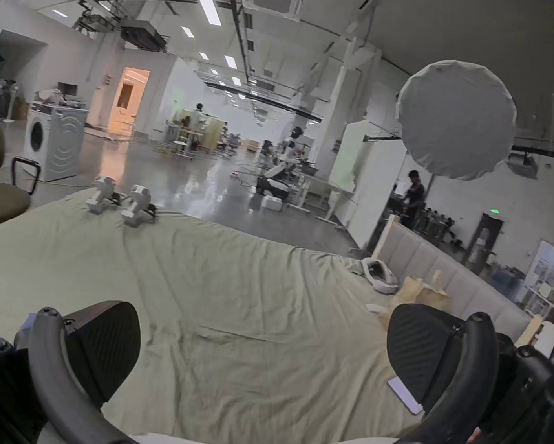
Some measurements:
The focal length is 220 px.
Depth estimate for the point at (350, 136), please. Roughly is fine. Answer in a sentence. The distance from the camera to the point at (350, 136) comes out to 4.6 metres.
Give me the range from the camera to the point at (375, 72). Roughly is fine. Answer in a sentence. From the viewpoint of this photo, the point at (375, 72) is 5.3 metres away.
How far does the point at (74, 151) lie from the point of view of this shot? Roughly is fine. Answer in a sentence. The distance from the camera to the point at (74, 151) is 1.8 metres.
Which is farther out, the point at (139, 290) or the point at (170, 96)? Answer in a sentence. Measured from the camera, the farther of the point at (139, 290) and the point at (170, 96) is the point at (170, 96).
Given 3.1 metres, is the point at (314, 262) nearer the camera than that? Yes.
